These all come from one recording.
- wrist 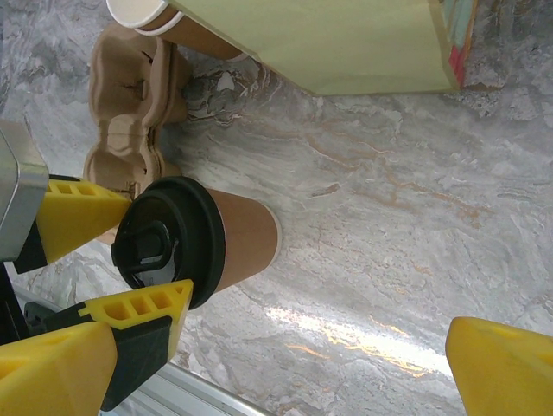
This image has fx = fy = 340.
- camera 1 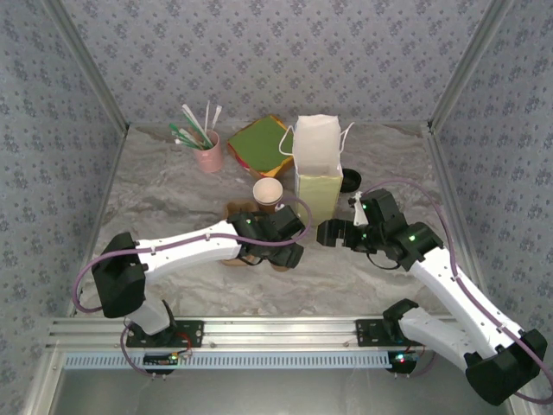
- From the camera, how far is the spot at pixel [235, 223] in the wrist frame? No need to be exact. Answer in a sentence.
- The spot at pixel [235, 223] in the wrist frame appears at a camera distance of 0.22 metres.
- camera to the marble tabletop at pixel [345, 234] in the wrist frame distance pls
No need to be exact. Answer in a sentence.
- Judging by eye, the marble tabletop at pixel [345, 234] in the wrist frame is 0.26 metres from the camera.
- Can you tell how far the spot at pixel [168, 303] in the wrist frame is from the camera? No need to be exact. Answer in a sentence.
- The distance from the camera to the spot at pixel [168, 303] in the wrist frame is 0.17 metres.
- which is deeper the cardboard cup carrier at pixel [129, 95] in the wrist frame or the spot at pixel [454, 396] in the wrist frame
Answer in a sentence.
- Of the pair the cardboard cup carrier at pixel [129, 95] in the wrist frame and the spot at pixel [454, 396] in the wrist frame, the one farther out is the cardboard cup carrier at pixel [129, 95] in the wrist frame.
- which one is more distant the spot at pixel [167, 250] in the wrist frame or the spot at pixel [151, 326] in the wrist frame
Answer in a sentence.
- Between the spot at pixel [167, 250] in the wrist frame and the spot at pixel [151, 326] in the wrist frame, the greater distance from the camera belongs to the spot at pixel [167, 250] in the wrist frame.
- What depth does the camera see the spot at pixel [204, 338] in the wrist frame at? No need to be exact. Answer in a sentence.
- Measured from the camera, the spot at pixel [204, 338] in the wrist frame is 0.33 metres away.
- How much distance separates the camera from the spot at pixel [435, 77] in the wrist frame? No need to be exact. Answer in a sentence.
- The spot at pixel [435, 77] in the wrist frame lies at roughly 0.19 metres from the camera.
